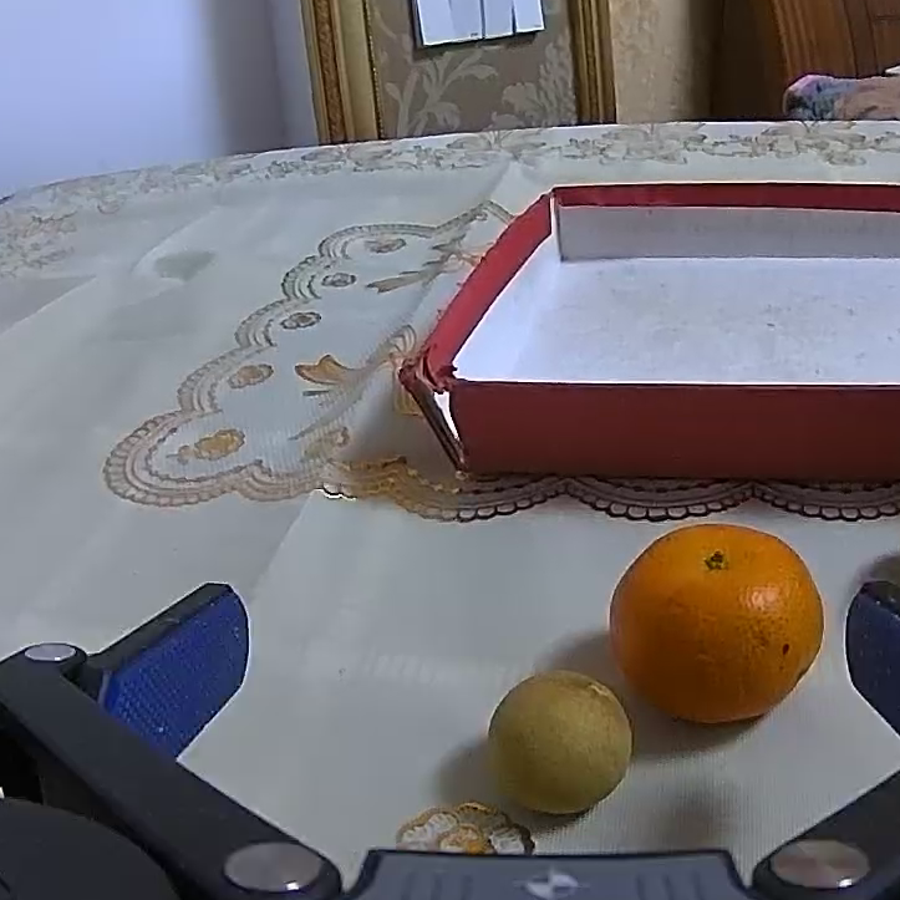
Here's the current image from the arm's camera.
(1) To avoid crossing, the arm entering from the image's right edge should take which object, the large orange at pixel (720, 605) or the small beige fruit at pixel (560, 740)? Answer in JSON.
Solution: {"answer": "the large orange"}
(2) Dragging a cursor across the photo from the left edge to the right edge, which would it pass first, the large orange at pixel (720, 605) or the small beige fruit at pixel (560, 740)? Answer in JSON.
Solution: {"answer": "the small beige fruit"}
